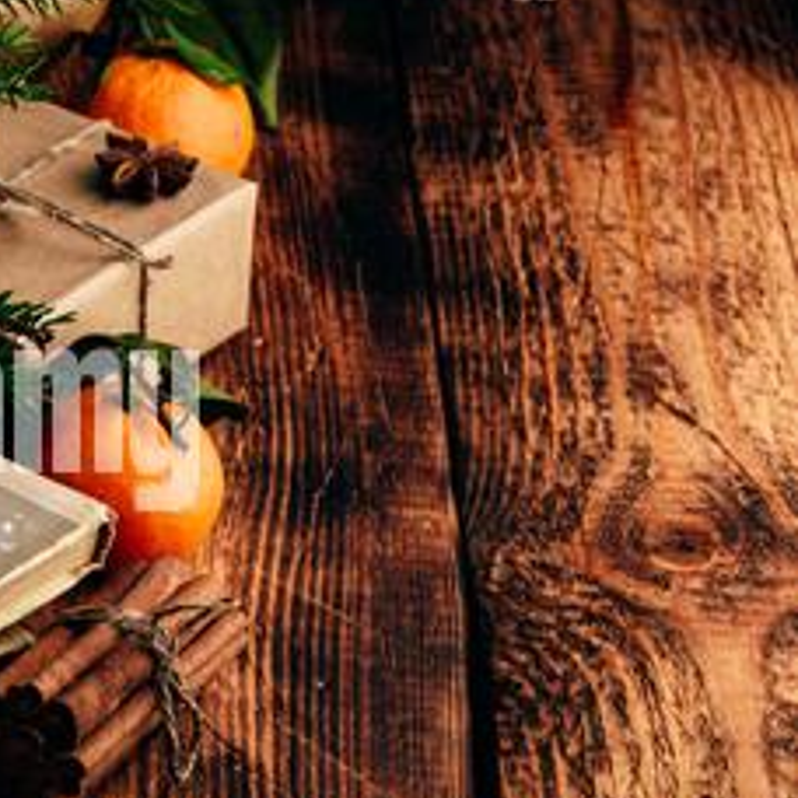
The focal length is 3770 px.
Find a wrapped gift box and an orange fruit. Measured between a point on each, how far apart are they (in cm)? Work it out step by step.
Wrapped gift box: at (68, 250), depth ≈ 95.2 cm
Orange fruit: at (138, 470), depth ≈ 89.7 cm
Difference in the image plane ≈ 5.8 cm
Depth difference = 95.2 − 89.7 = 5.5 cm
Total distance = √(difference in the image plane² + depth difference²) = √(5.8² + 5.5²) = 8.0 cm
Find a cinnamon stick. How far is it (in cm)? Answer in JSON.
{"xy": [148, 705], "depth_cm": 85.1}
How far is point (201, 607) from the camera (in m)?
0.87
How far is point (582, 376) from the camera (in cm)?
98.6
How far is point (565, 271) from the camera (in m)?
1.03
